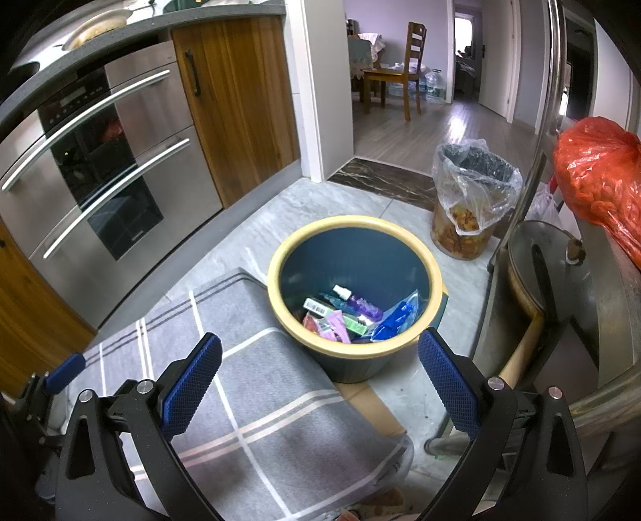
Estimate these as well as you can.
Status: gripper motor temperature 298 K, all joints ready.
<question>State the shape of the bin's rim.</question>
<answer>The bin's rim is round.</answer>
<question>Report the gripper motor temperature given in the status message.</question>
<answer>The gripper motor temperature is 298 K.</answer>
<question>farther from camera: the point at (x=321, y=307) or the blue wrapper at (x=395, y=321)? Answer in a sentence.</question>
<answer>The point at (x=321, y=307) is the farther one.</answer>
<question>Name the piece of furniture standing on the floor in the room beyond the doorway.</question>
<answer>A wooden chair</answer>
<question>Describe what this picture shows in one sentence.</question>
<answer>A gripper with blue pads reaches toward a round bin holding a few colourful items, on a kitchen floor beside a checked grey cloth and a steel oven.</answer>
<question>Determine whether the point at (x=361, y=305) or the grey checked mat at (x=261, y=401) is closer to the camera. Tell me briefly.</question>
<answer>Closer: the grey checked mat</answer>
